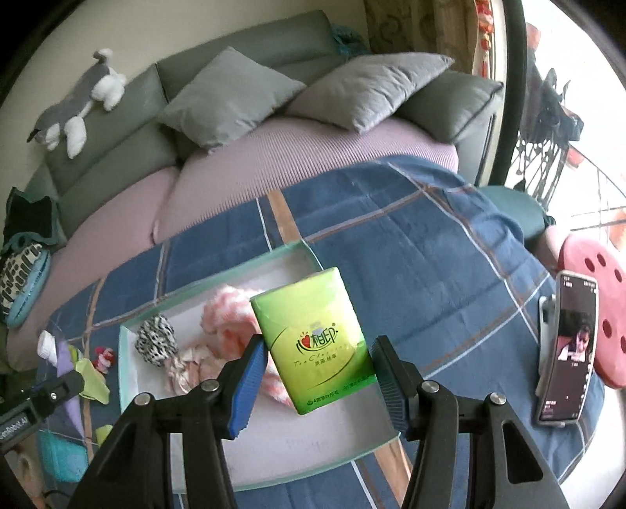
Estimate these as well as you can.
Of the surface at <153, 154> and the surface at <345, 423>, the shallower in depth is the surface at <345, 423>.
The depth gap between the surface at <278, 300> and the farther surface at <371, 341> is 11.2 cm.
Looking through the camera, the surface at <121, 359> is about 22.5 cm away.
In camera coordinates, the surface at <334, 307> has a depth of 11.2 cm.
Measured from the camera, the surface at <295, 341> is 10.7 cm away.
